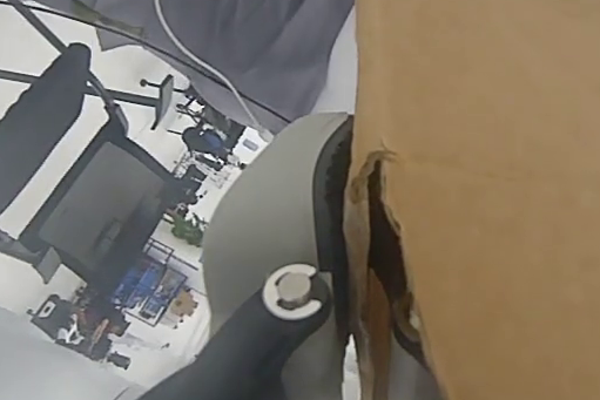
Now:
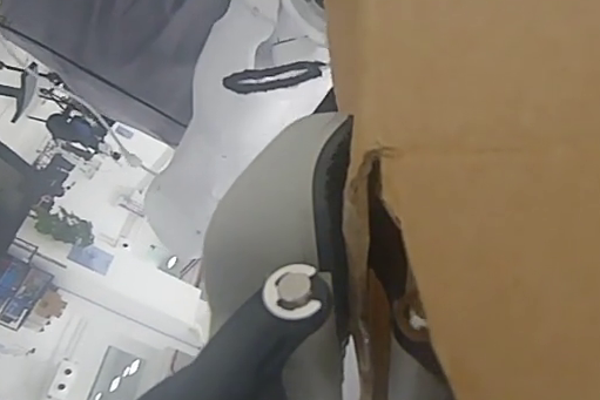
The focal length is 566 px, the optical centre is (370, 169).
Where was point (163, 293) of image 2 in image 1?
hidden
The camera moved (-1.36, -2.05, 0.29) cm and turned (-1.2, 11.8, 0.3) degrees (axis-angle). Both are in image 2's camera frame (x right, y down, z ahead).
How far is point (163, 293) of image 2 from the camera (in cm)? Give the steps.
In image 1: hidden, so can't triangulate
Depth by eye: about 515.3 cm
